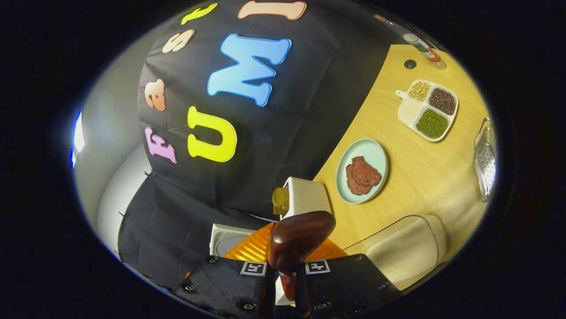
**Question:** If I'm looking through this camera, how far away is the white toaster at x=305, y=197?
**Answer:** 0.463 meters

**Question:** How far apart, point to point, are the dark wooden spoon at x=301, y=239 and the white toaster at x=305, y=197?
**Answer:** 0.422 meters

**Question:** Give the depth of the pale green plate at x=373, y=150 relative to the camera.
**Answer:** 0.351 meters

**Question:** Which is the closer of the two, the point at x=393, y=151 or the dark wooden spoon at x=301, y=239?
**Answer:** The dark wooden spoon at x=301, y=239

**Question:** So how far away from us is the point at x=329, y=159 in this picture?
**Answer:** 0.622 meters

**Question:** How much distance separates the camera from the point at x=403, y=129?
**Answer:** 0.256 meters

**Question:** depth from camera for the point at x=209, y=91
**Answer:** 0.489 meters

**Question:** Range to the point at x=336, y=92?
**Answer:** 0.456 meters

